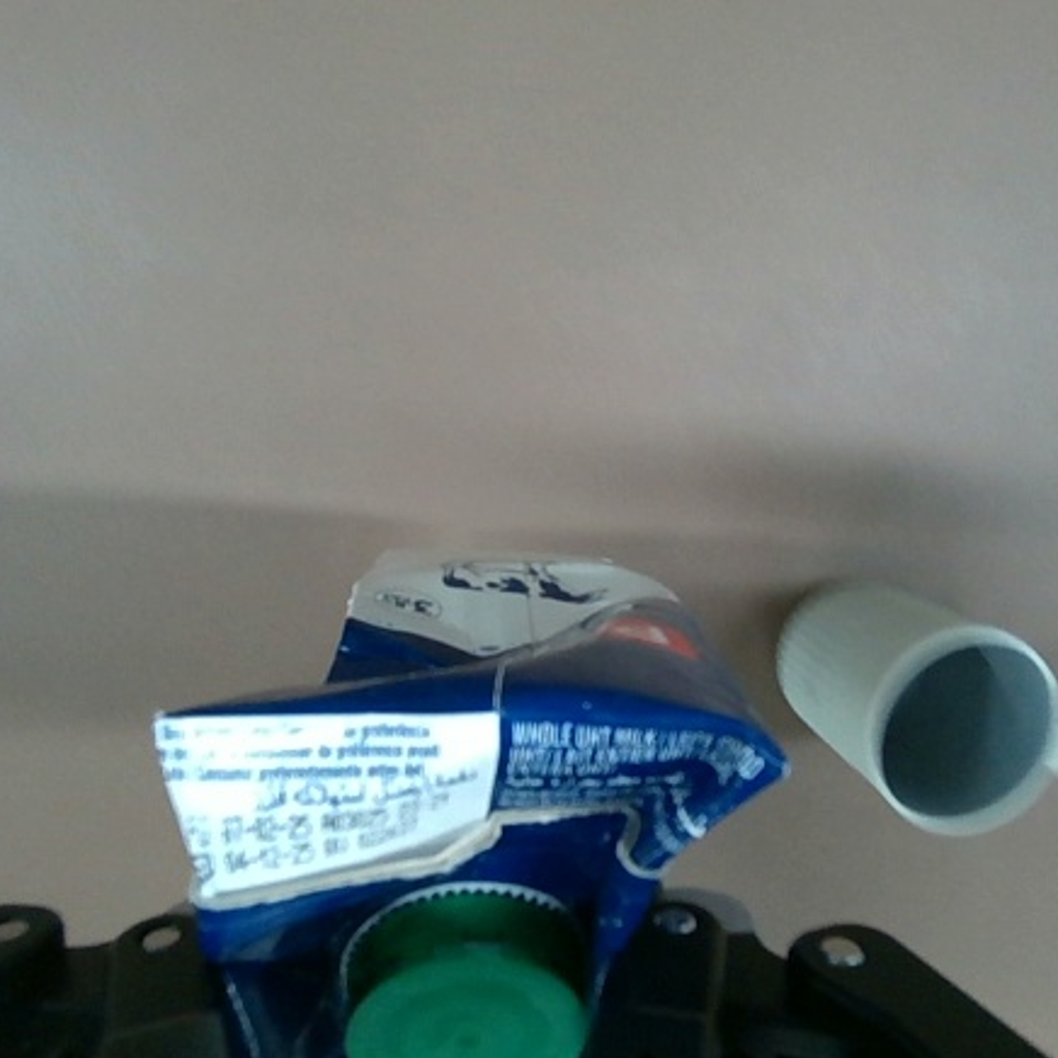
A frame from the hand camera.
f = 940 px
[request] Does the cup fail to be nearer the camera than the green cap at x=462, y=974?
[reply] yes
[request] A robot ignoring depth compares the image sizes of the cup and the green cap at x=462, y=974. Would it overestimate or underestimate the true size of the cup relative to the green cap at x=462, y=974?
[reply] underestimate
[request] Sweeping a vertical line from the image's left edge toward its right, would it reach the green cap at x=462, y=974 before the cup?
[reply] yes
[request] Suppose a toy car drives from the cup straight to the photo's right side. Does it have to cross the middle of the photo?
[reply] no
